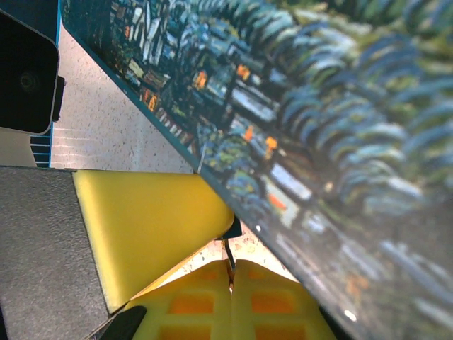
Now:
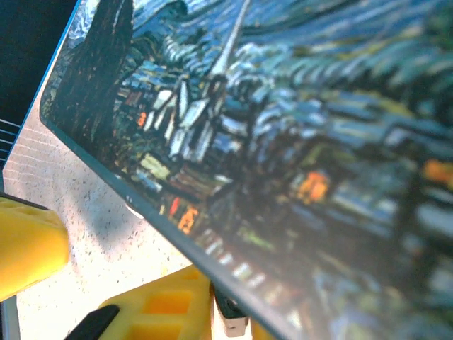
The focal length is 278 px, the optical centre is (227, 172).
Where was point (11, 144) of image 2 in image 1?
[48, 146]
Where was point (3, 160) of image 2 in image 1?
[47, 163]
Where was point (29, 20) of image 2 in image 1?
[23, 21]
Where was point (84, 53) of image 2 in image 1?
out of view
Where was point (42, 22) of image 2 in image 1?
[35, 20]
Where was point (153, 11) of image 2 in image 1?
out of view
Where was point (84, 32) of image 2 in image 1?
out of view
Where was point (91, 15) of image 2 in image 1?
out of view
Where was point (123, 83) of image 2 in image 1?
out of view
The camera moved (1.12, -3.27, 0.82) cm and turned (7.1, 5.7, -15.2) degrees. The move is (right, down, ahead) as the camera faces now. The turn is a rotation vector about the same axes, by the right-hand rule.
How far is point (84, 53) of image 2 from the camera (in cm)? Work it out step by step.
In image 1: out of view, so can't triangulate
Depth by eye: about 8.6 cm
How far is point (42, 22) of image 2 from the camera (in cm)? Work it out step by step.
In image 1: (35, 20)
Lens distortion: small
Corrected for the turn = (35, 20) rotated by (-7.1, -5.7, 15.2) degrees = (51, 6)
Shift in y = 6 - 22 = -16 px
Pixels from centre = 6 - 172 = -166 px
Depth = (focal length * move down - pixels from centre * move ahead) / shift = (278 * (-3.27) - (-166) * 0.82) / (-16) = (-909.06 - (-136.12)) / (-16) = -772.94 / (-16) = 48.3 cm
